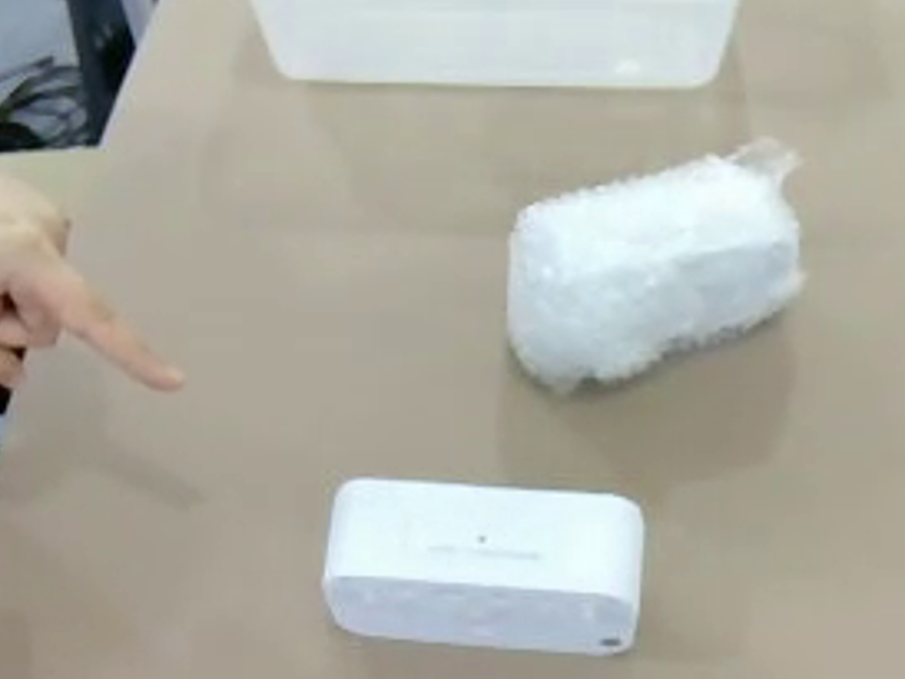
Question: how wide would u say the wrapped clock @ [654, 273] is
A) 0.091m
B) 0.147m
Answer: A) 0.091m

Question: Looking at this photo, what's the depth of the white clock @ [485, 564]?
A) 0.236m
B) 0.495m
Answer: B) 0.495m

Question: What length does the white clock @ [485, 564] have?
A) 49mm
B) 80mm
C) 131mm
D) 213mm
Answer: C) 131mm

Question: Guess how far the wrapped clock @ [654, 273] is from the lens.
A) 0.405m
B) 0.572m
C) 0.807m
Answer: B) 0.572m

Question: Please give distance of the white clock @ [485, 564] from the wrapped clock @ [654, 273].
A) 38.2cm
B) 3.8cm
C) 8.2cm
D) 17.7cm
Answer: D) 17.7cm

